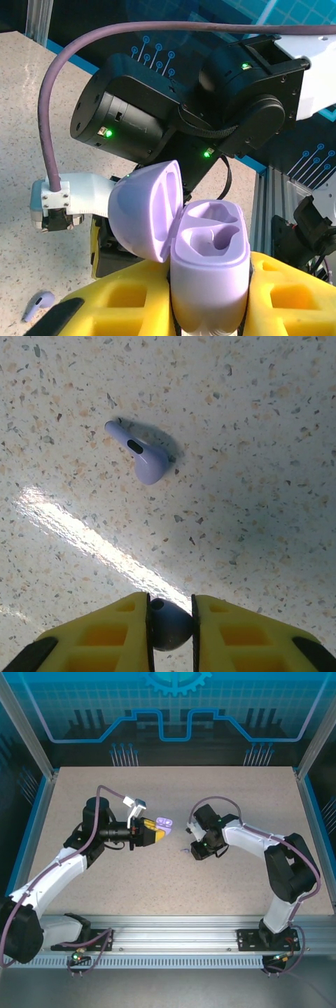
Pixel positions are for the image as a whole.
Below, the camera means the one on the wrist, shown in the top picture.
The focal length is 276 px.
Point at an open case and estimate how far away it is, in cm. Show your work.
Position in the image: (211, 247)
Opposite edges: (137, 169), (245, 313)
Span in the image = √((245 - 137)² + (313 - 169)²) = 180 px
Physical span ≈ 5.0 cm
Distance = focal length · physical span / span in the image = 276 · 5.0 / 180 = 7.7 cm
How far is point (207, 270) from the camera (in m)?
0.061
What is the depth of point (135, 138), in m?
0.201
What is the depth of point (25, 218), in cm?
35.4
